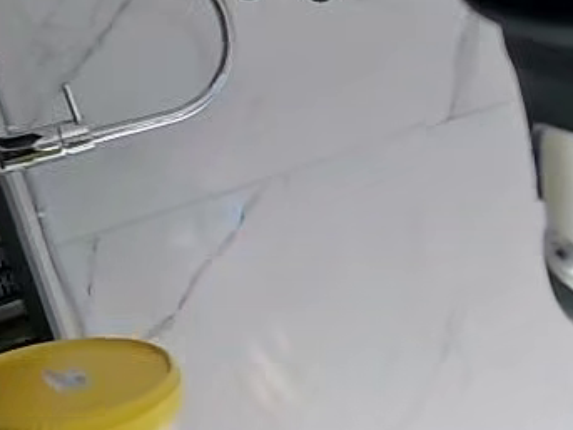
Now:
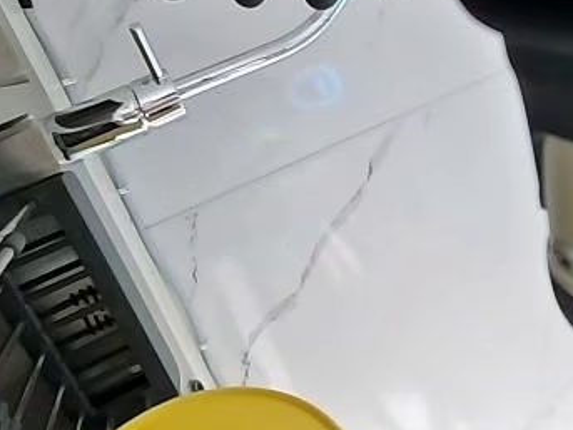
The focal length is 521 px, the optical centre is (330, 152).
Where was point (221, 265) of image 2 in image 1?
[113, 282]
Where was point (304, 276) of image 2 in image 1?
[182, 298]
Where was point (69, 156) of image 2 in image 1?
[4, 166]
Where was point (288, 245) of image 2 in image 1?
[171, 270]
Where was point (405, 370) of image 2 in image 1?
[263, 390]
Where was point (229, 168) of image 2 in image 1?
[129, 204]
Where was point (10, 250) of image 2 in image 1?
out of view
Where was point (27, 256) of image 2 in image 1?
out of view
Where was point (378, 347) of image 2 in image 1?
[241, 366]
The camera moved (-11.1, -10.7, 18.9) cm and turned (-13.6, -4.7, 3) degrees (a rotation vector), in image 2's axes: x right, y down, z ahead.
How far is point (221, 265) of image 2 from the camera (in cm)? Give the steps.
In image 1: (113, 282)
Lens distortion: small
Corrected for the turn = (113, 282) rotated by (13.6, 4.7, -3) degrees = (171, 163)
Shift in y = 163 − 265 = -102 px
Pixels from centre = 163 − 152 = 11 px
Depth = (focal length × move down − pixels from centre × move ahead) ÷ shift = (521 × (-10.7) − 11 × 18.9) ÷ (-102) = (-5574.7 − 207.9) ÷ (-102) = -5782.6 ÷ (-102) = 56.7 cm
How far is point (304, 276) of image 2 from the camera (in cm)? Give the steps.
In image 1: (182, 298)
Lens distortion: small
Corrected for the turn = (182, 298) rotated by (13.6, 4.7, -3) degrees = (236, 175)
Shift in y = 175 − 276 = -101 px
Pixels from centre = 175 − 152 = 23 px
Depth = (focal length × move down − pixels from centre × move ahead) ÷ shift = (521 × (-10.7) − 23 × 18.9) ÷ (-101) = (-5574.7 − 434.7) ÷ (-101) = -6009.4 ÷ (-101) = 59.5 cm
